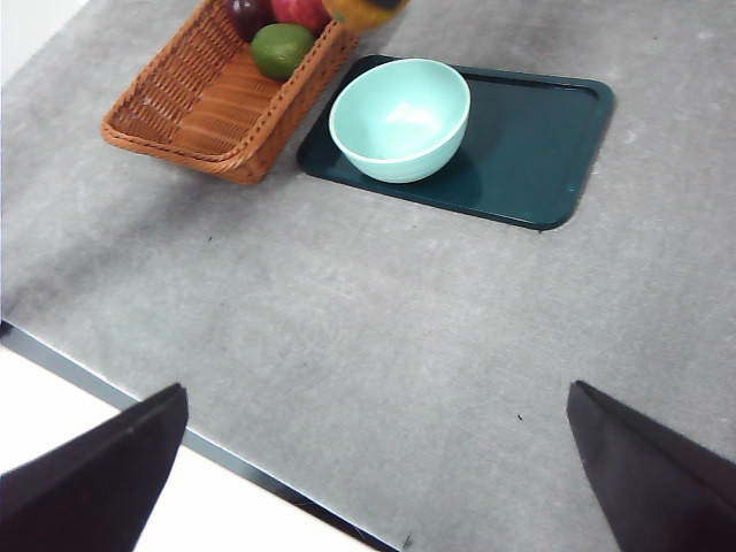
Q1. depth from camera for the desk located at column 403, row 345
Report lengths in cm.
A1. About 39.3 cm

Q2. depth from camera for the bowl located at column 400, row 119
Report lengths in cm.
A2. About 49.2 cm

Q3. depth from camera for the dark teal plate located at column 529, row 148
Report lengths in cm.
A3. About 45.3 cm

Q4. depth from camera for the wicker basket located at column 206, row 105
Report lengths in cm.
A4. About 58.3 cm

